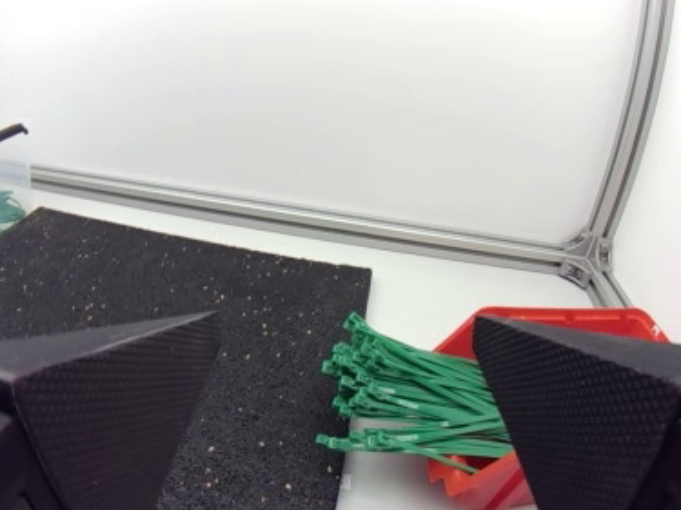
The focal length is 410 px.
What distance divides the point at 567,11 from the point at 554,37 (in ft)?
0.154

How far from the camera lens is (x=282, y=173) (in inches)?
25.88

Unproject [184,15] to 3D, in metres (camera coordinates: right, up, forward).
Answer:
(-0.251, 0.372, 0.538)

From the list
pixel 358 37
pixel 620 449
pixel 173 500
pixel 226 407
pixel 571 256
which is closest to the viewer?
pixel 620 449

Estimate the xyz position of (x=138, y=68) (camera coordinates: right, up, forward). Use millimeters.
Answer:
(-348, 310, 592)

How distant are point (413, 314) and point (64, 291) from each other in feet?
1.474

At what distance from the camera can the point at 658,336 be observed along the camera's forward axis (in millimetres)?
309

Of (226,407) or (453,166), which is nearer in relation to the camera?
(226,407)

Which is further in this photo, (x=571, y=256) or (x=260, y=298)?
(x=571, y=256)

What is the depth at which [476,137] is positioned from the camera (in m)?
0.583

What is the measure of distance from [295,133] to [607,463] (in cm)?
62.3

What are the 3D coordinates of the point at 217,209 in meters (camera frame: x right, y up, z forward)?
(-0.204, 0.073, 0.660)

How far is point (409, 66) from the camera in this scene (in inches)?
21.43

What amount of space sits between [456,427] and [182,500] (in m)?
0.219

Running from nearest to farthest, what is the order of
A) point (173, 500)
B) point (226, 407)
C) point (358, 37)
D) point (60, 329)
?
1. point (173, 500)
2. point (226, 407)
3. point (60, 329)
4. point (358, 37)

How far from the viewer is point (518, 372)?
3.23 inches

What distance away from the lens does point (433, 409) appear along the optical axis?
29.3cm

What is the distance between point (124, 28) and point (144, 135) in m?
0.198

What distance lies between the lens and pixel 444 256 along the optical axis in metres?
0.639

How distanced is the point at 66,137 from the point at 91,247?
32.8cm

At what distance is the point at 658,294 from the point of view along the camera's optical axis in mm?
439

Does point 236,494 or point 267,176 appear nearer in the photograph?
point 236,494

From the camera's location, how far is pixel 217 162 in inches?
26.10
